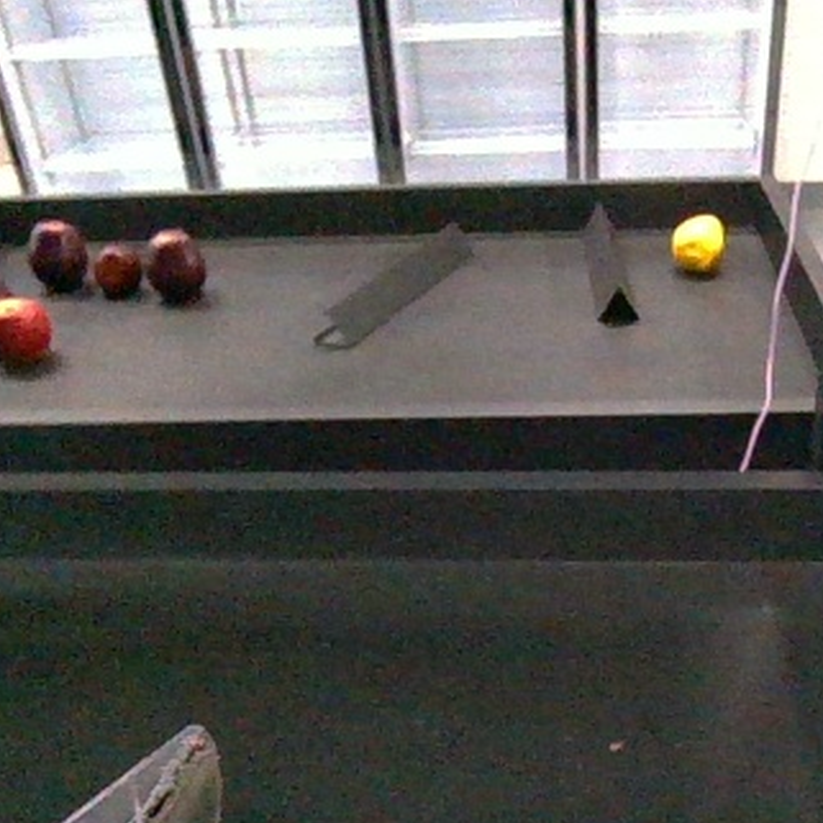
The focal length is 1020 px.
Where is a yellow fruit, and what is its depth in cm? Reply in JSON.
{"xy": [698, 237], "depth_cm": 132.1}
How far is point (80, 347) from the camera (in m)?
1.189
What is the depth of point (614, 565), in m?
0.812
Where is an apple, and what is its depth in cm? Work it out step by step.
Pixel: (16, 326)
Edges: (16, 298), (16, 362)
Span in the image = 362 - 298 = 64 px
Actual span ~ 7.2 cm
Distance from the camera = focal length * actual span / span in the image = 1020 * 7.2 / 64 = 114.8 cm
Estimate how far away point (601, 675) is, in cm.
70.7
